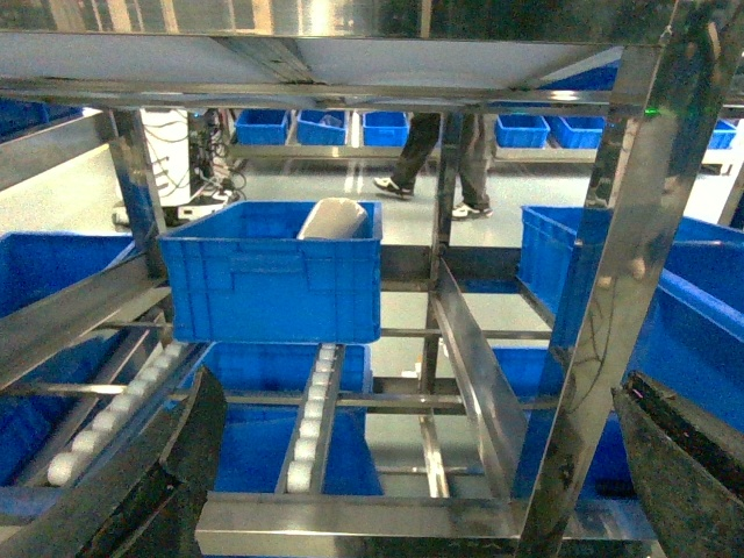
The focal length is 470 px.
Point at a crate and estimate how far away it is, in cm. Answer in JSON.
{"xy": [249, 284], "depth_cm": 67.2}
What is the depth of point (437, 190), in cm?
98.2
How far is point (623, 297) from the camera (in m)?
0.28
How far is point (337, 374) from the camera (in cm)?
65.3
